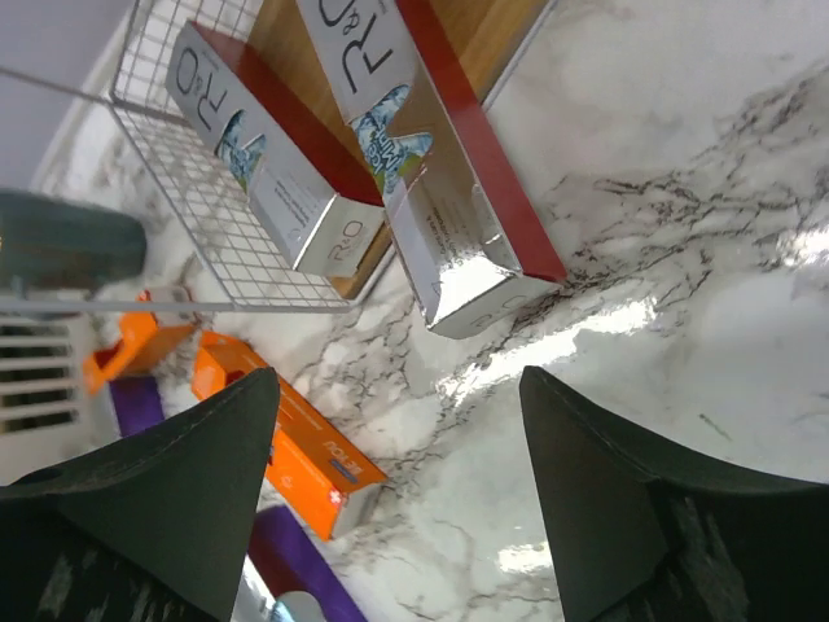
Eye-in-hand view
[request] Sighting down the gripper, is the wooden board near (x=485, y=29) within 3 centimeters of that line? True or false?
[reply] False
[request] What distance is the orange box near (x=150, y=336) from the robot's fingertips? Use a full sentence.
[reply] The straight-line distance between the gripper tips and the orange box near (x=150, y=336) is 31.4 centimeters.
[request] Project the fingertip-to-wooden board near (x=485, y=29) vector onto the approach axis: how long is it? Use a full sentence.
[reply] The wooden board near (x=485, y=29) lies ahead of the gripper tips, along the gripper axis, by 16.6 centimeters.
